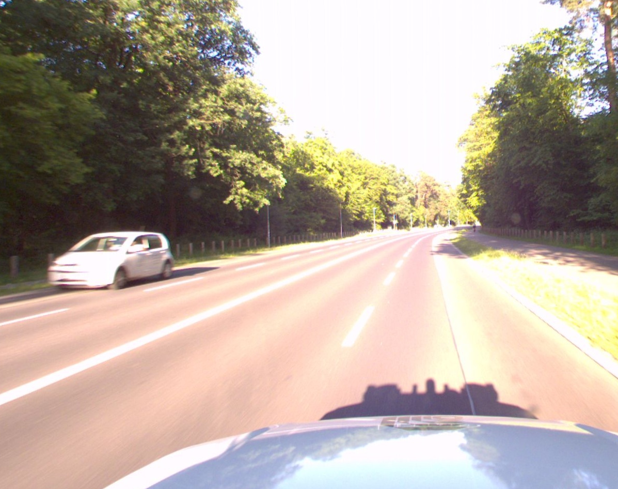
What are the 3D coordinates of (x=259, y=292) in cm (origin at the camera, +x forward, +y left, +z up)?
(1218, 100, -109)

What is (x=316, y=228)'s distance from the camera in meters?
70.9

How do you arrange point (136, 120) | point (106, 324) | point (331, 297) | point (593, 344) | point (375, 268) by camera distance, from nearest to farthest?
1. point (593, 344)
2. point (106, 324)
3. point (331, 297)
4. point (375, 268)
5. point (136, 120)

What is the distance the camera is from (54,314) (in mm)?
10437

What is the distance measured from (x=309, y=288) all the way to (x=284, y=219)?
39.6 m

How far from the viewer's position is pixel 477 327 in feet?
22.9

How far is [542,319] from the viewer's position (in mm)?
7386

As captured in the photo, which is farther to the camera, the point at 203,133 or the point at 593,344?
the point at 203,133

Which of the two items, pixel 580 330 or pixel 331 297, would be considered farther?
pixel 331 297

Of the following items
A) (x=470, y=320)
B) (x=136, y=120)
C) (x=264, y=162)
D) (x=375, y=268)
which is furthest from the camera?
(x=264, y=162)

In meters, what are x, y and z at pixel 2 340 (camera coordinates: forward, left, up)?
(8.08, 4.09, -1.30)

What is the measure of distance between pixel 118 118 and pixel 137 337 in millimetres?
22981

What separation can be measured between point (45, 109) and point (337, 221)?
5914 centimetres

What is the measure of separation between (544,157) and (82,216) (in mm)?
27777

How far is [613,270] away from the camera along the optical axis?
1290 cm

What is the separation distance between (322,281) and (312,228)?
176ft

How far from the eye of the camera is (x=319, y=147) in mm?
78226

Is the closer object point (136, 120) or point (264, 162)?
point (136, 120)

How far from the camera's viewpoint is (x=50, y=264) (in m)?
21.7

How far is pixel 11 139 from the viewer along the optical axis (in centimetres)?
1991

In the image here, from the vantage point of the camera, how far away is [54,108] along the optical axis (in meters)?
19.7

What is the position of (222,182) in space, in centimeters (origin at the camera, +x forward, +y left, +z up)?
(3556, 539, 415)

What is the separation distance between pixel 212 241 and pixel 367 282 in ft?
78.2
